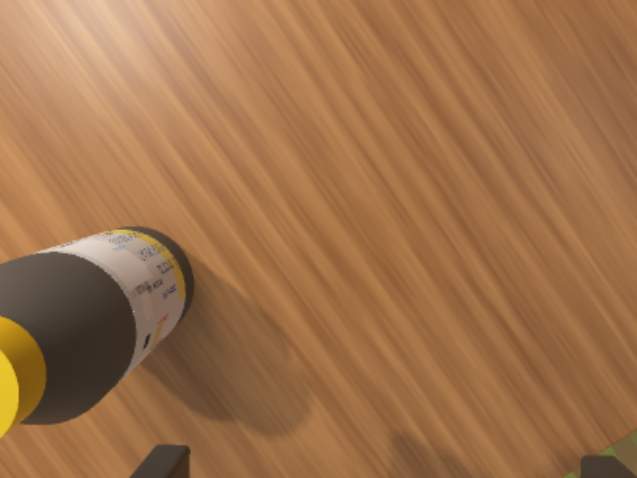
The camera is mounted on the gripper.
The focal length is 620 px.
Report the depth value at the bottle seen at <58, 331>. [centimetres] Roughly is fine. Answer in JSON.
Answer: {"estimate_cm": 17}
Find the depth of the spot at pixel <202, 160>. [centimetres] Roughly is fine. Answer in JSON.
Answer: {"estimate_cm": 26}
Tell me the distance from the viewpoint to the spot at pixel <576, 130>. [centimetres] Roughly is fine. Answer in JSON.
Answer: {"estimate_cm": 25}
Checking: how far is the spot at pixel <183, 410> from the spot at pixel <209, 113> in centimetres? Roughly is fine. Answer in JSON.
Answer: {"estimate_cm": 13}
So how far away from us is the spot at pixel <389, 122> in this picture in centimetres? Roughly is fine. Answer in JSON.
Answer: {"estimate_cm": 26}
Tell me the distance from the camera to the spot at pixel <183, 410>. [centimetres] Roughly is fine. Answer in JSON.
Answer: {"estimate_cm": 28}
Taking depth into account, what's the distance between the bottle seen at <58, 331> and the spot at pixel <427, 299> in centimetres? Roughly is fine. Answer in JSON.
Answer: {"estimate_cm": 15}
